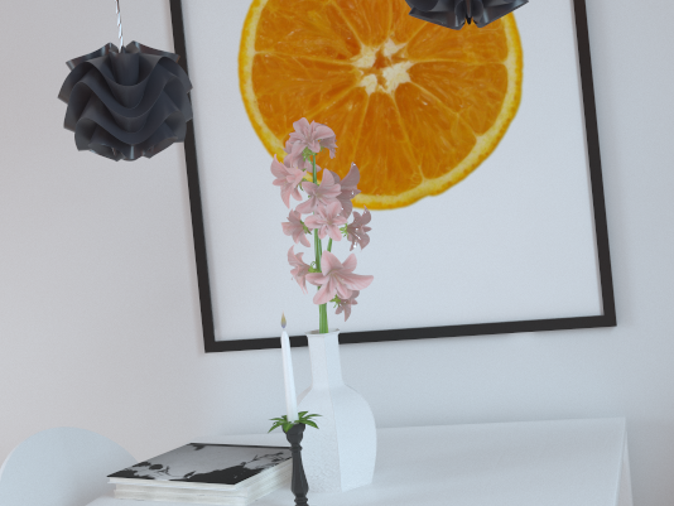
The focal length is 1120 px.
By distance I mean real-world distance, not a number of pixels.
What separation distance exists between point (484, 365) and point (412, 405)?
0.16m

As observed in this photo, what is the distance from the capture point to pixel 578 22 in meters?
1.97

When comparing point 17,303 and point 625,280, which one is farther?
point 17,303

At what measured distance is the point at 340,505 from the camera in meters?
1.66

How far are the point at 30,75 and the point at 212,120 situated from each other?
41 centimetres

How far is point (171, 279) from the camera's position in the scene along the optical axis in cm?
226

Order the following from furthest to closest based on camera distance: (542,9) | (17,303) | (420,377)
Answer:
(17,303), (420,377), (542,9)

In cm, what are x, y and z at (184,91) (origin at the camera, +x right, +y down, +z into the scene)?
(-20, -22, 150)

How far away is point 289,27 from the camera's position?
7.00 ft

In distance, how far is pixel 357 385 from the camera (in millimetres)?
2171

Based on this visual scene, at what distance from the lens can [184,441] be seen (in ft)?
7.49

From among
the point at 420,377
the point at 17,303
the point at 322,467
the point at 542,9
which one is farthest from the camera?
the point at 17,303

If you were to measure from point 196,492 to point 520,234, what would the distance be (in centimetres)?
74

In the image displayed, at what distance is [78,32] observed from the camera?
2270 mm

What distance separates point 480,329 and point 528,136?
369mm

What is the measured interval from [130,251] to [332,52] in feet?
1.89

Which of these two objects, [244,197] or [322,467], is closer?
[322,467]

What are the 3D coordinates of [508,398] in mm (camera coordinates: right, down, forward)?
(320, 270, 2091)

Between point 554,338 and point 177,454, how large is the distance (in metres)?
0.70

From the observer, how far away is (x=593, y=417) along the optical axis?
6.73ft

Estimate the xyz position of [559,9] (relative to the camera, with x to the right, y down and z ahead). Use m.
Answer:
(0.40, -0.44, 1.99)

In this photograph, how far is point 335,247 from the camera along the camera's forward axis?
7.05 ft

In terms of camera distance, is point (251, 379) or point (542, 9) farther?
point (251, 379)
